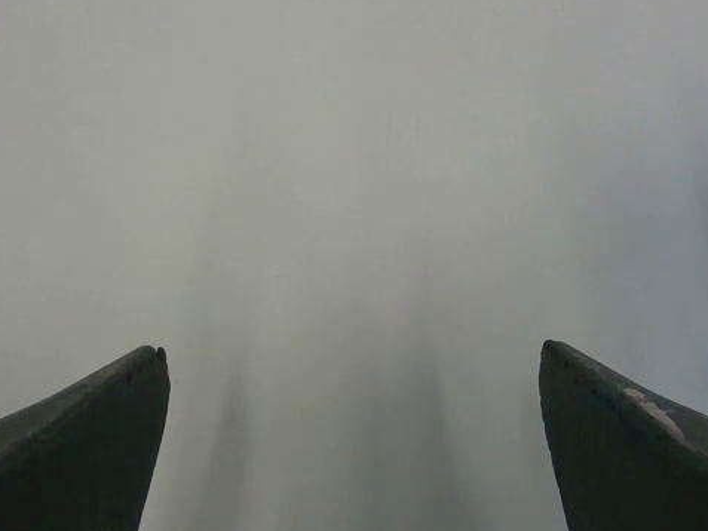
Checking point 287,411 against point 598,459, the farther from the camera turns out to be point 287,411.
The distance from the camera to point 533,350 is 21.9 cm.
Point 414,97 lies at roughly 26.6 cm from the camera.
Seen from the camera, point 184,393 lies at a depth of 20.4 cm.
Point 181,227 and point 598,459 sit about 16.9 cm from each other.
